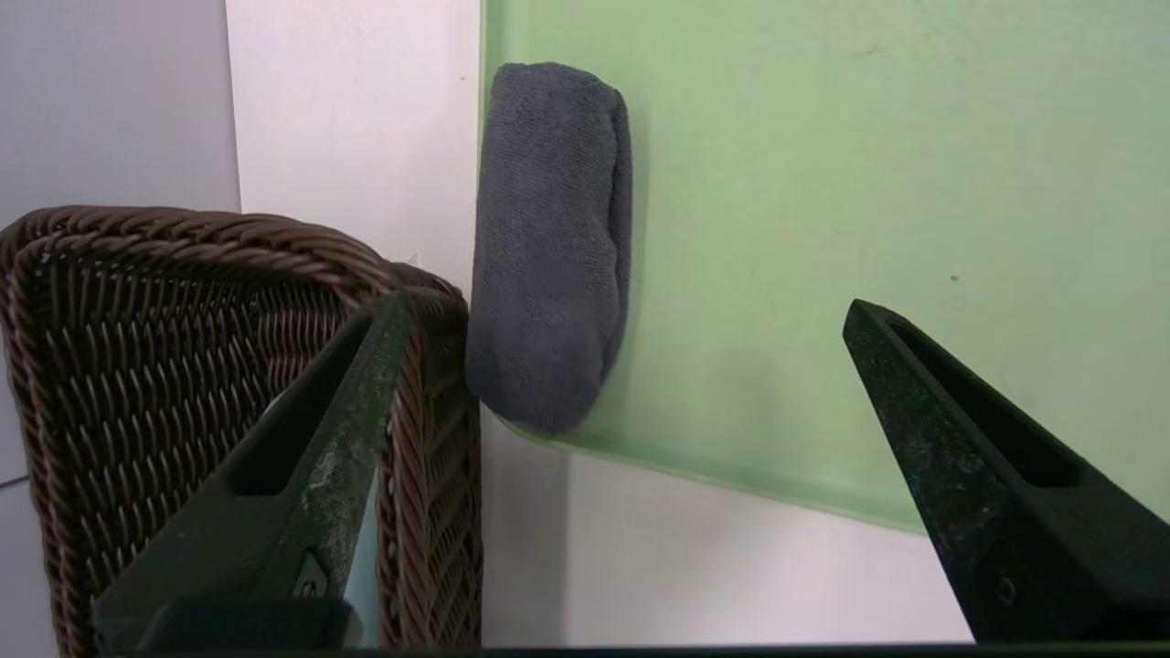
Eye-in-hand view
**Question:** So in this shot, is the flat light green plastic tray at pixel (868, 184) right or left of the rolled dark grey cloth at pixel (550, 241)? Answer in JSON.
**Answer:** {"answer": "right"}

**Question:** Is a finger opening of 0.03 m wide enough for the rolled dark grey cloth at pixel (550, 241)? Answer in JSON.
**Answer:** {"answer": false}

